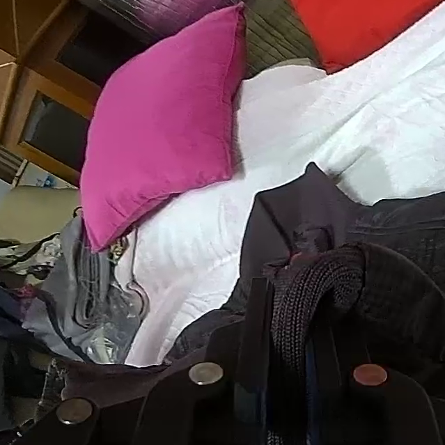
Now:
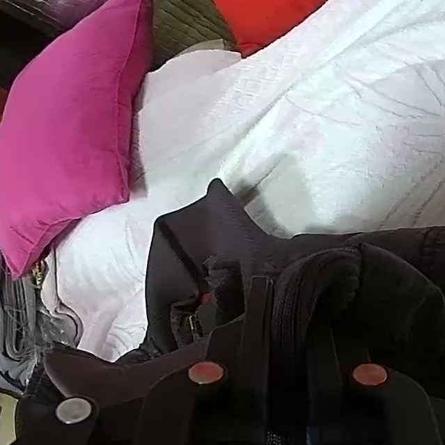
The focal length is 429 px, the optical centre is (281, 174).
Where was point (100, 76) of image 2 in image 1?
[206, 77]
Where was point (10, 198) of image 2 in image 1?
[110, 173]
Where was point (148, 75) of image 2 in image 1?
[244, 82]
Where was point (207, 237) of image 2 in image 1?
[299, 209]
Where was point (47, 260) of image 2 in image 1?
[129, 237]
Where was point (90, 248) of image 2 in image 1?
[177, 225]
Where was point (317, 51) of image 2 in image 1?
[396, 71]
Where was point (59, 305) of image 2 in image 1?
[131, 281]
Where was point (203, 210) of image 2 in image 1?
[297, 188]
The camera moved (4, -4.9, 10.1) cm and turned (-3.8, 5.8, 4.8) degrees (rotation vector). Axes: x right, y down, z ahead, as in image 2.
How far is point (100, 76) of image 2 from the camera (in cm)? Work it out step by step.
Match in image 1: (206, 77)
Lens distortion: too large to triangulate
Depth by eye ≈ 49.9 cm
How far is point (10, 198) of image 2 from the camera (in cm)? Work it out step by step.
Match in image 1: (110, 173)
Lens distortion: too large to triangulate
Depth by eye ≈ 51.8 cm
